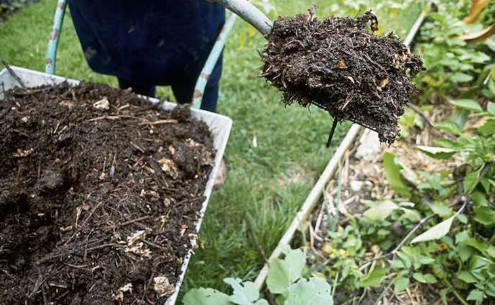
Compute the real length of the twig in compost @ (118,118). In m, please. Answer in JSON.
=> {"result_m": 0.13}
Estimate the distance from the camera to the broad green leaf @ (285,271). In m, please. Answer in JSON.
=> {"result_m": 1.60}
Report the depth value at the twig in compost @ (118,118). In m, please. Answer in JSON.
=> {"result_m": 1.51}
